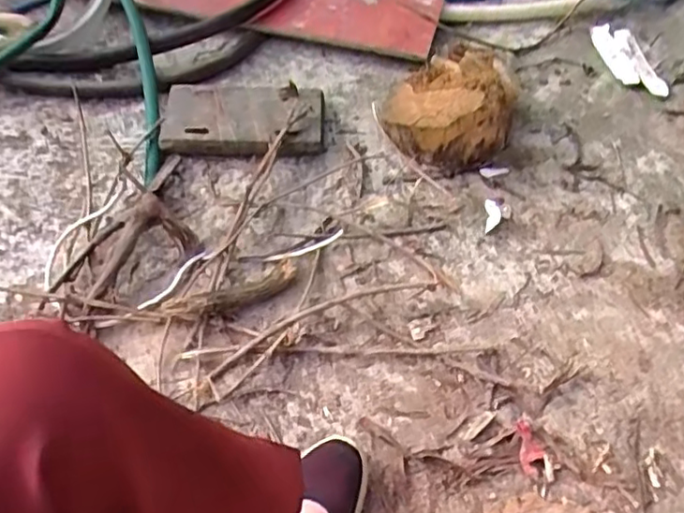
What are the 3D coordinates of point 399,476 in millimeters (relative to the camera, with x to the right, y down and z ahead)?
(64, 243, 698)

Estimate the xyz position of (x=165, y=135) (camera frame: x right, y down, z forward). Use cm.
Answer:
(-28.1, -19.3, 100.2)

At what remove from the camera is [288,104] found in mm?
985

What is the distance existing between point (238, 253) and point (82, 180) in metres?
0.27

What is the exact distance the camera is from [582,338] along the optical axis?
787 mm

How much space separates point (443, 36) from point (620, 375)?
72.7cm

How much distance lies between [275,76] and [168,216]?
39.1 cm

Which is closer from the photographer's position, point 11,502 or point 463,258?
point 11,502

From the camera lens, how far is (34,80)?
1.05 metres

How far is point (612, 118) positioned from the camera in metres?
1.04

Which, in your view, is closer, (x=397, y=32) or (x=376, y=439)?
(x=376, y=439)

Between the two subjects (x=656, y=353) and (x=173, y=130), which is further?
(x=173, y=130)

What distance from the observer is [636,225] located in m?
0.90

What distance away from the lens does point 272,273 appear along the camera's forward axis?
2.729ft

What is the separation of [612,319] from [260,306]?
0.45 m

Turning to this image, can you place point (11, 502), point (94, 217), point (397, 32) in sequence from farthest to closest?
point (397, 32) > point (94, 217) > point (11, 502)

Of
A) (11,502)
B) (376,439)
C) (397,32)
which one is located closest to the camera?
(11,502)

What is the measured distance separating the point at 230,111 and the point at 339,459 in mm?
631

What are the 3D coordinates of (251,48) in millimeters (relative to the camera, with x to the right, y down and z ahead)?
(-168, -388, 1172)

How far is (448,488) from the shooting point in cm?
68.7

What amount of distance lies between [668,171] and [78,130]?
924 mm

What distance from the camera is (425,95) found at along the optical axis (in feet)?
3.20

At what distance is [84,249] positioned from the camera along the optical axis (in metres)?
0.84
